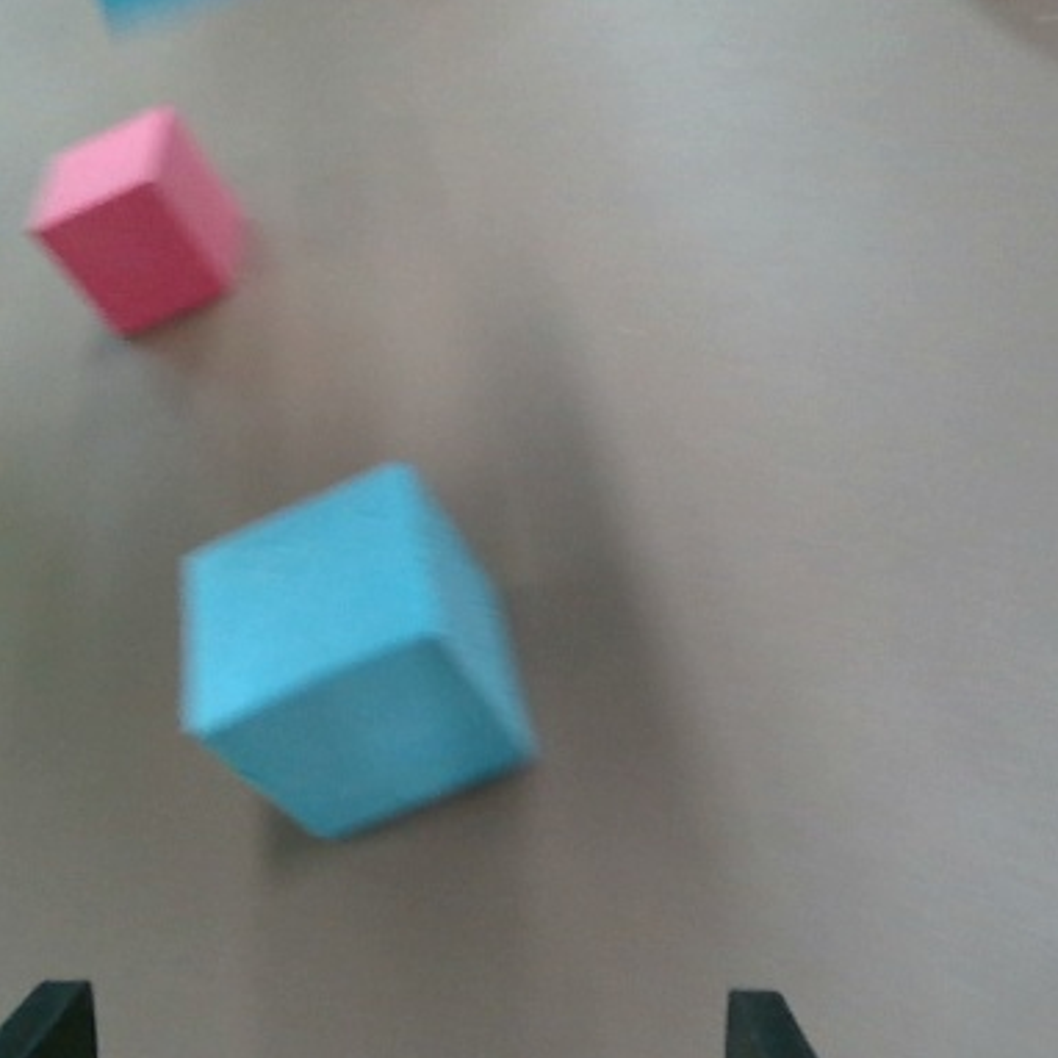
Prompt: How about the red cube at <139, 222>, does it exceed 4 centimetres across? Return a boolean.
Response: true

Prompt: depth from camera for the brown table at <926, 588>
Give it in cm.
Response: about 26.4 centimetres

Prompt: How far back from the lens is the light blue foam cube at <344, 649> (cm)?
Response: about 24.0 centimetres

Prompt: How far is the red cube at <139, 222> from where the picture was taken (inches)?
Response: about 17.6 inches

